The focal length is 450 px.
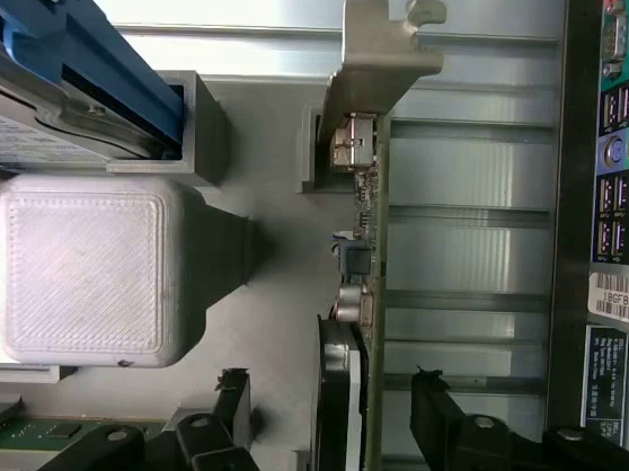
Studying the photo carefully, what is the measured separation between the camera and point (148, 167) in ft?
0.535

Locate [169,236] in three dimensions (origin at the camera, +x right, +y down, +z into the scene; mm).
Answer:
(-21, 0, 64)

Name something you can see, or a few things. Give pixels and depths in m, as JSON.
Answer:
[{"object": "gpu", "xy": [355, 268], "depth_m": 0.131}]

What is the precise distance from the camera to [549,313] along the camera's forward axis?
7.73 inches

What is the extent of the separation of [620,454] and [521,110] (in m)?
0.161

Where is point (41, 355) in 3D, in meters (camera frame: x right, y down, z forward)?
(-0.040, 0.017, 0.063)

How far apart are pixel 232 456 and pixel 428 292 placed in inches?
5.68

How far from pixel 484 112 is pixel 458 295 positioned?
0.086 m

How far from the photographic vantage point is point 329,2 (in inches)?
8.20

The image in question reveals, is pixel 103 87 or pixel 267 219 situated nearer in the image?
pixel 103 87

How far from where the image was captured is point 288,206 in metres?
0.204

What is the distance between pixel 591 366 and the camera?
7.56 inches

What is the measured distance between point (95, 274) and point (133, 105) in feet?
0.250

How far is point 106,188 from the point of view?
6.3cm

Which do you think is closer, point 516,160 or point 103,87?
point 103,87

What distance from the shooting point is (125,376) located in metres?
0.201

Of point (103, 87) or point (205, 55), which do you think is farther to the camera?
point (205, 55)

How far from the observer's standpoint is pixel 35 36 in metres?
0.076
